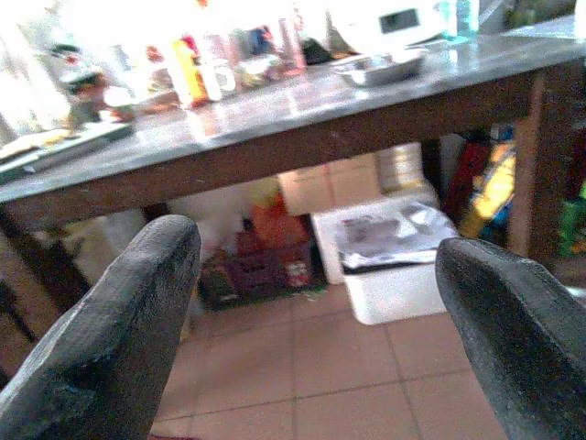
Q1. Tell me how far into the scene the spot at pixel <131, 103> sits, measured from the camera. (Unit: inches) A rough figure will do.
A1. Around 40 in

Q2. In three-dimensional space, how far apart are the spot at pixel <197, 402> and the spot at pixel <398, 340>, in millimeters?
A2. Around 596 mm

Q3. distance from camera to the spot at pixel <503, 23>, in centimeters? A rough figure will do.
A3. Around 111 cm

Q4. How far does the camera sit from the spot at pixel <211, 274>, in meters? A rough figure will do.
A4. Around 1.28 m

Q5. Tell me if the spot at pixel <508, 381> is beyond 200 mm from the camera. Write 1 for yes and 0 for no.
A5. 0

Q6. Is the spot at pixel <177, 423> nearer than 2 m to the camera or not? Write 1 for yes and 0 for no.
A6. 1

